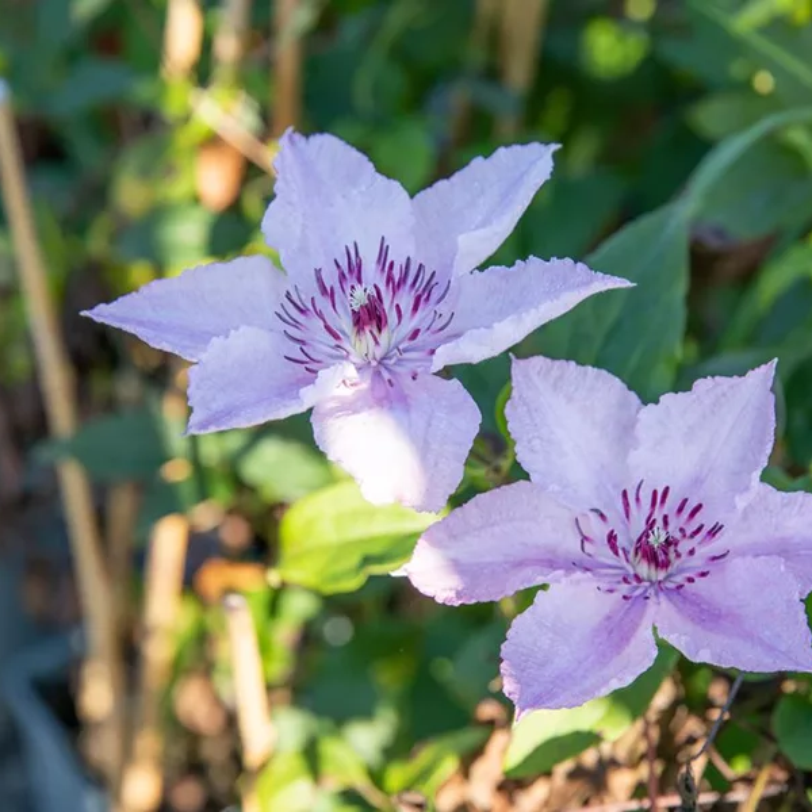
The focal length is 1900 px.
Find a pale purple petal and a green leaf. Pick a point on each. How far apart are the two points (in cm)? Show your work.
Pale purple petal: at (199, 305), depth ≈ 43.0 cm
Green leaf: at (657, 276), depth ≈ 47.0 cm
Offset in the image plane ≈ 10.8 cm
Depth offset = 47.0 - 43.0 = 4.0 cm
Total distance = √(offset in the image plane² + depth offset²) = √(10.8² + 4.0²) = 11.5 cm
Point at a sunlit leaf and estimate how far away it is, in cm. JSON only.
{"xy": [344, 539], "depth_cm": 47.1}
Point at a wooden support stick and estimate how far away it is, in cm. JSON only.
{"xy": [64, 424], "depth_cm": 70.8}
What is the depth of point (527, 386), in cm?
41.3
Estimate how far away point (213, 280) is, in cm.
43.2
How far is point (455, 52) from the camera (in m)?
0.73
